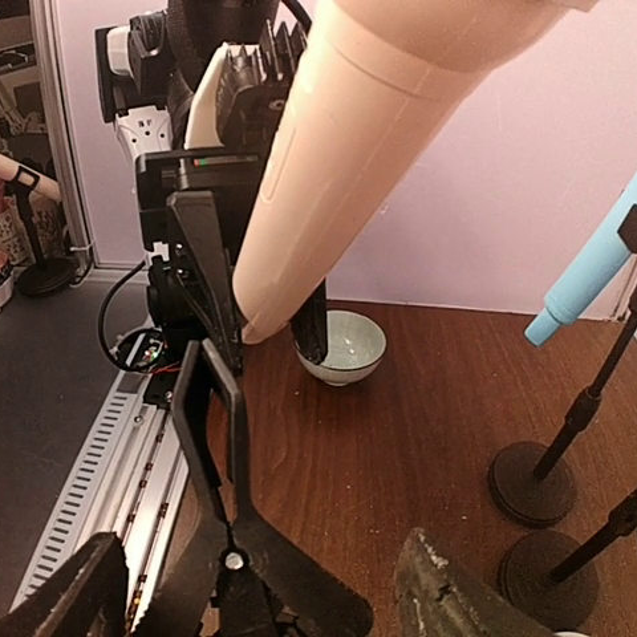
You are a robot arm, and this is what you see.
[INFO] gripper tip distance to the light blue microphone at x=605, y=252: 30.8 cm
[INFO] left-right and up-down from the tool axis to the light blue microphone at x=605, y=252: 24.6 cm right; 2.8 cm up
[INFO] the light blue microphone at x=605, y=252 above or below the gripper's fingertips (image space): above
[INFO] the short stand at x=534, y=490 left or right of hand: right
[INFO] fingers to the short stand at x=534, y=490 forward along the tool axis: 21.7 cm
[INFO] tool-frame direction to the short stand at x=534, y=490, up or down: down
